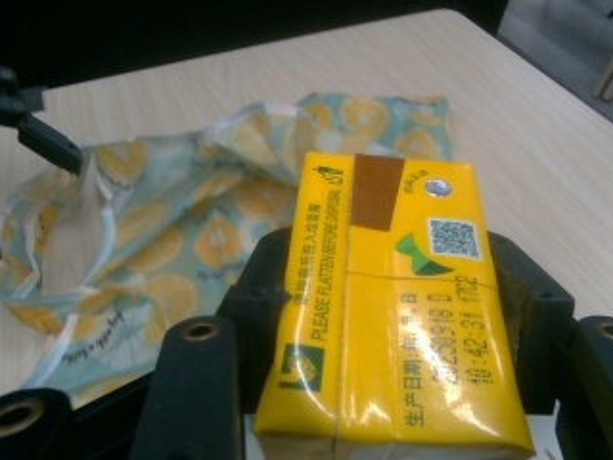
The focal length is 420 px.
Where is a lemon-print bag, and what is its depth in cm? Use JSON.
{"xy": [194, 186], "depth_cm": 33.5}
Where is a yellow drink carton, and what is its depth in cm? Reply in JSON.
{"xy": [391, 388], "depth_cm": 6.7}
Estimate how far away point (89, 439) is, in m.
0.060
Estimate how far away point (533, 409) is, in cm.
7.6
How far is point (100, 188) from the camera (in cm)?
33.7
